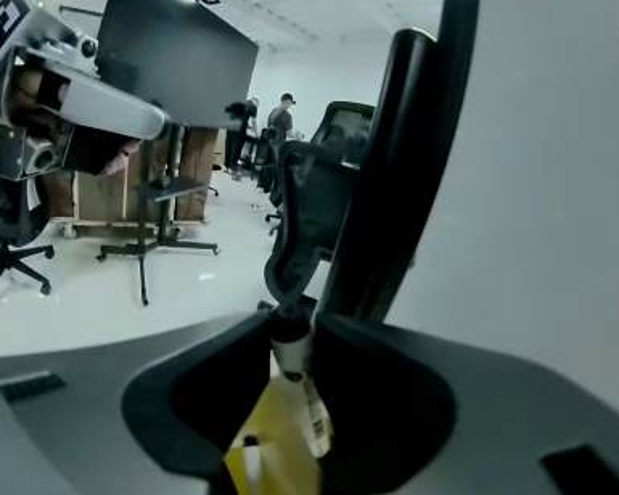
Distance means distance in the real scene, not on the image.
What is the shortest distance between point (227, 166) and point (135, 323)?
12.584 feet

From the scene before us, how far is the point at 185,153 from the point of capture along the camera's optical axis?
5.315 ft

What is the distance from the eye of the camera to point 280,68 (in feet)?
13.357

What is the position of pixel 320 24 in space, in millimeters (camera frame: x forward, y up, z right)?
(2893, 3589, 240)

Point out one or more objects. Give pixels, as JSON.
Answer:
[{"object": "white label", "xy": [317, 421]}]

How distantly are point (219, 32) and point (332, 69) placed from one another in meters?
3.010

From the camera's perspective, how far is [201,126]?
1375 millimetres

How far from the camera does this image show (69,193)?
129.5cm

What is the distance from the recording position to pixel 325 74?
346.7cm

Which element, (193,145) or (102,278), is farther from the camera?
(193,145)

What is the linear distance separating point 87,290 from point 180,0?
173.4cm

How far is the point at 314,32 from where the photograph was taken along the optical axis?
3.252m

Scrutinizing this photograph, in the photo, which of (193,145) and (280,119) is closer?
(193,145)

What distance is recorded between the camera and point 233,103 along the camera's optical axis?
156.5 cm

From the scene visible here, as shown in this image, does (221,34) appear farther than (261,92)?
No

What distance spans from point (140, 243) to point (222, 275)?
2.072 ft

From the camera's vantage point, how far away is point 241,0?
230.4 cm

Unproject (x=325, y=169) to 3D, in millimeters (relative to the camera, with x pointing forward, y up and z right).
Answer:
(709, 235, 51)
